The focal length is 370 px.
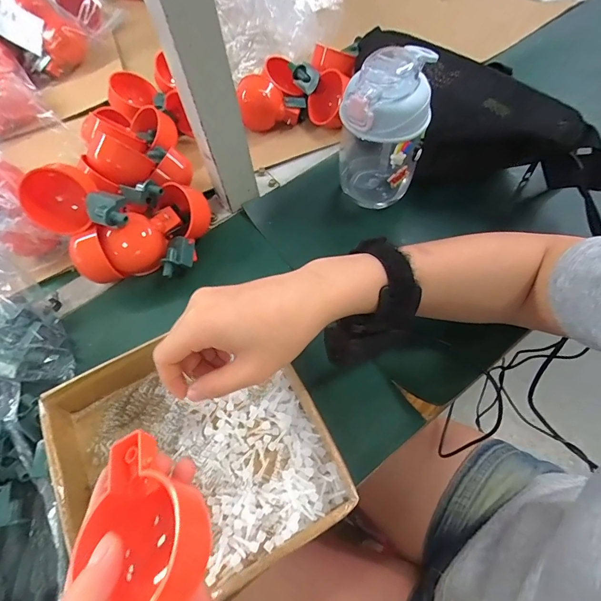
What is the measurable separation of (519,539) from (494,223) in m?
0.34

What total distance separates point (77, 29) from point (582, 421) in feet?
4.33

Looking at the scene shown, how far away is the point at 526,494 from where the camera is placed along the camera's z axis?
394 mm

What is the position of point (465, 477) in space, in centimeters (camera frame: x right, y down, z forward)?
(19.1, 20.5, 43.3)

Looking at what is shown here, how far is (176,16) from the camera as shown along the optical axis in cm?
26.6

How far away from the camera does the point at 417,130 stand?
33.7 centimetres

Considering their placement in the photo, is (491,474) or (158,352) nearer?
(158,352)

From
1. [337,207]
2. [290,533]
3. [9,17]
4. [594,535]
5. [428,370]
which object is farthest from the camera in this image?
[9,17]

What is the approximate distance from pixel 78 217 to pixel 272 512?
0.33m

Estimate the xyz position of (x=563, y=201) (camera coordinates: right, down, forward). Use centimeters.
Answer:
(28.1, -10.6, 40.1)

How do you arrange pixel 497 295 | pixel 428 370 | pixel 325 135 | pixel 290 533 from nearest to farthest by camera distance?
1. pixel 290 533
2. pixel 497 295
3. pixel 428 370
4. pixel 325 135

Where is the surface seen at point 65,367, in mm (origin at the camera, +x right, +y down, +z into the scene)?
(-221, 63, 353)

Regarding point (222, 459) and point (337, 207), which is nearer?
point (222, 459)

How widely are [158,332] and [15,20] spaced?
1.793 feet

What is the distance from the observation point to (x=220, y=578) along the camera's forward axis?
265 mm

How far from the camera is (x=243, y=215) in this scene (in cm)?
43.6

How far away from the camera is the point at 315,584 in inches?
16.57

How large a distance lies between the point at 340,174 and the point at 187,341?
28.0 cm

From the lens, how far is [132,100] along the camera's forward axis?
52.8 centimetres

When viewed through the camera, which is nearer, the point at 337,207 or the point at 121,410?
the point at 121,410

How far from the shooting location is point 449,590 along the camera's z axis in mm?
351

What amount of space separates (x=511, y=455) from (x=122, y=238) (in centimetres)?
50.9

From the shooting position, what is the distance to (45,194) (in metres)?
0.36
